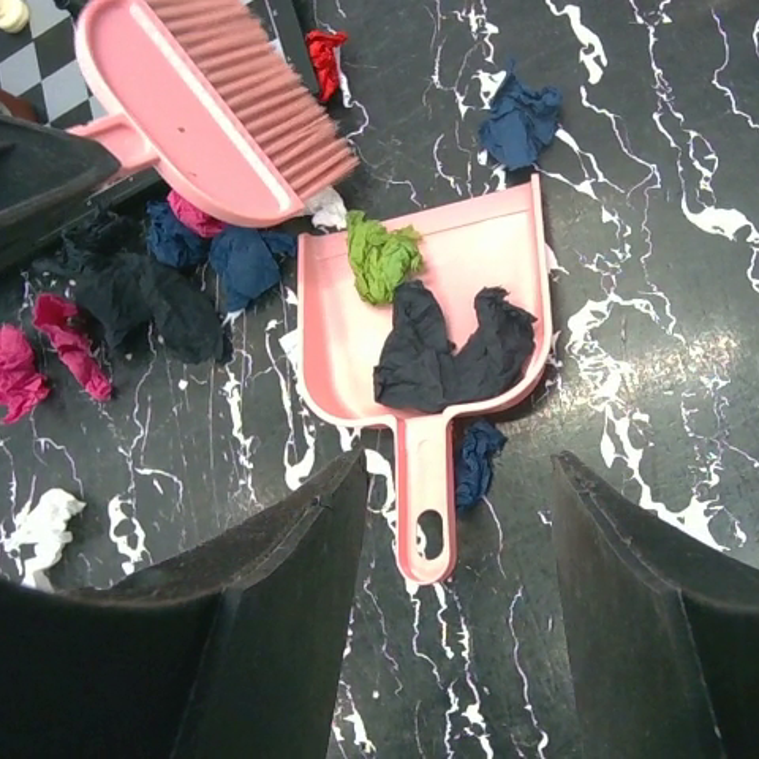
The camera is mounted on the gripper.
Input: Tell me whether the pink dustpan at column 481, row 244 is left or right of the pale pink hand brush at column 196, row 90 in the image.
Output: Right
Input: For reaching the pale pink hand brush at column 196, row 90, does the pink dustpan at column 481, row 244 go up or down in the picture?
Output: Up
